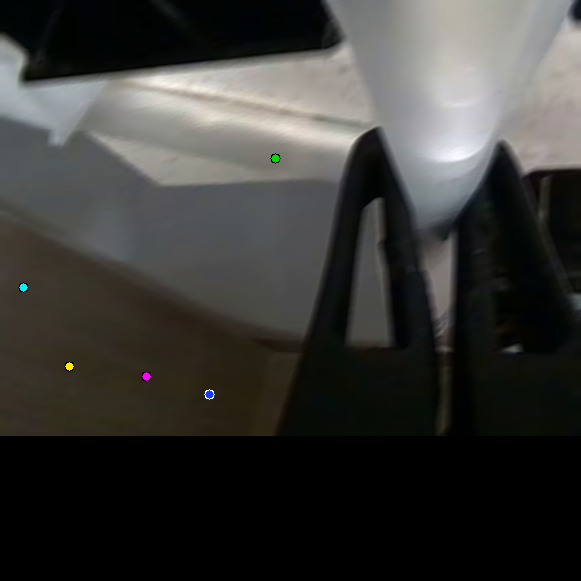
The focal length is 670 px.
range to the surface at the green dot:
0.27 m.
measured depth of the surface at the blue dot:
1.86 m.
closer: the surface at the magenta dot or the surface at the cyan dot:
The surface at the cyan dot.
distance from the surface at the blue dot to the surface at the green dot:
1.68 m.
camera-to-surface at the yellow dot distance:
1.49 m.
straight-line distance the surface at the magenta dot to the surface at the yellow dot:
0.23 m.
